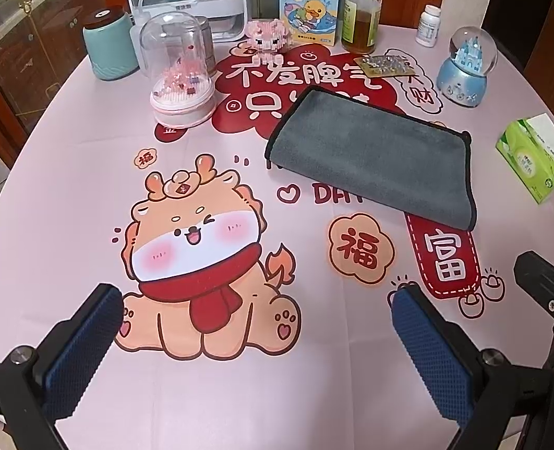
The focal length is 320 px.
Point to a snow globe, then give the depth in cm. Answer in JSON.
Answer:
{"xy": [465, 67], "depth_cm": 46.2}

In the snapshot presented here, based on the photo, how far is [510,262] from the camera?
0.359 m

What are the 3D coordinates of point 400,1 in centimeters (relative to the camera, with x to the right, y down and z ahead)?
(33.5, -56.2, 63.7)

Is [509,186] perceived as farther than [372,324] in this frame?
Yes

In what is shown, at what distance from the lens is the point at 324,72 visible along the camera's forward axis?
55.1cm

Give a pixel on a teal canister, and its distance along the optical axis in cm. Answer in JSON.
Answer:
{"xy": [110, 44], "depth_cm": 47.3}

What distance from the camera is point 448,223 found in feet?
1.222

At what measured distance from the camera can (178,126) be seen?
0.462 metres

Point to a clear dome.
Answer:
(180, 72)

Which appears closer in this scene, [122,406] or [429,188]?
[122,406]

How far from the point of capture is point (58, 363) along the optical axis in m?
0.065

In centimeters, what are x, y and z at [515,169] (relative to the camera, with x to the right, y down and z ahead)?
(41.1, -8.3, 43.2)

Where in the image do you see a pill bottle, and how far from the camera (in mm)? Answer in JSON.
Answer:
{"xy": [428, 26], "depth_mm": 584}

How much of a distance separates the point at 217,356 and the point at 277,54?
53.6cm

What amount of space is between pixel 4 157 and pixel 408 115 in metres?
1.516

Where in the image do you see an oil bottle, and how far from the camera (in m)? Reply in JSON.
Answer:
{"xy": [360, 10], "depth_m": 0.498}

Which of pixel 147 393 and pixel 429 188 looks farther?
pixel 429 188

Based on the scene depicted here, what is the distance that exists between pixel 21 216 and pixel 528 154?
0.811 m

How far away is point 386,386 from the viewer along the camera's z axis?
0.292 meters

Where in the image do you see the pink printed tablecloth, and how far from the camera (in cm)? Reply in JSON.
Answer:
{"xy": [204, 391], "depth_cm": 28.9}

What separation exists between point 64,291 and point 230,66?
19.07 inches

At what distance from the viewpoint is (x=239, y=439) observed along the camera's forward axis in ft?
0.870

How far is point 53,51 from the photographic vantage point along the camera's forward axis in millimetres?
737
